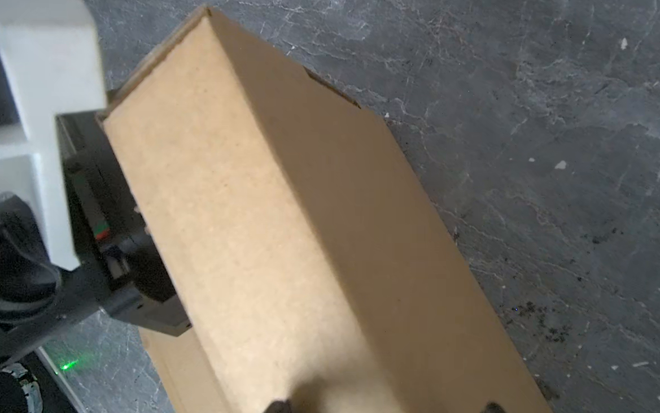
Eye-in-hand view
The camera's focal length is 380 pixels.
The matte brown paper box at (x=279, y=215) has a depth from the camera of 0.09 m.
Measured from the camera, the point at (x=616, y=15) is 0.19 m away.
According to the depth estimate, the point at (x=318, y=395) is 0.09 m from the camera.
